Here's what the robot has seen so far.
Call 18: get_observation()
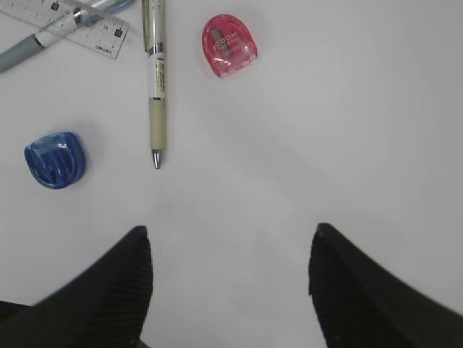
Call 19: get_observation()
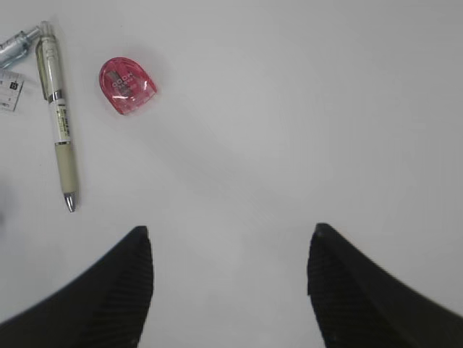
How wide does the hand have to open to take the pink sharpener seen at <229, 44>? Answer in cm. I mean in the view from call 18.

Approximately 3.8 centimeters.

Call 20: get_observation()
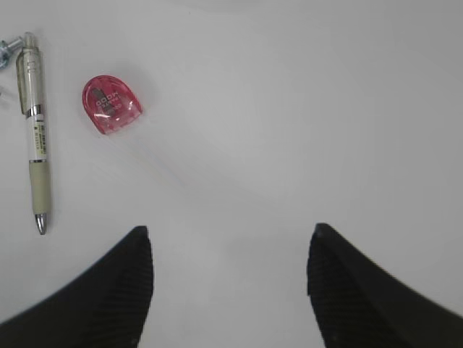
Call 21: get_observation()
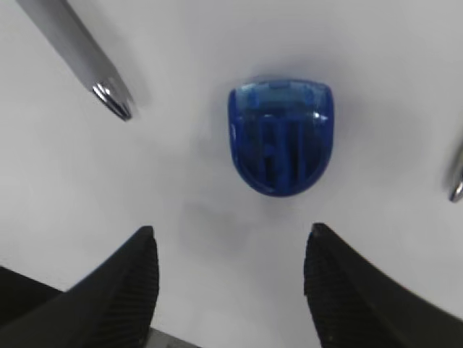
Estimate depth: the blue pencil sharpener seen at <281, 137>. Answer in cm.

Approximately 12.5 centimeters.

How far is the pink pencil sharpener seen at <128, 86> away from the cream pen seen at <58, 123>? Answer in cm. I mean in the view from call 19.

Approximately 6.0 centimeters.

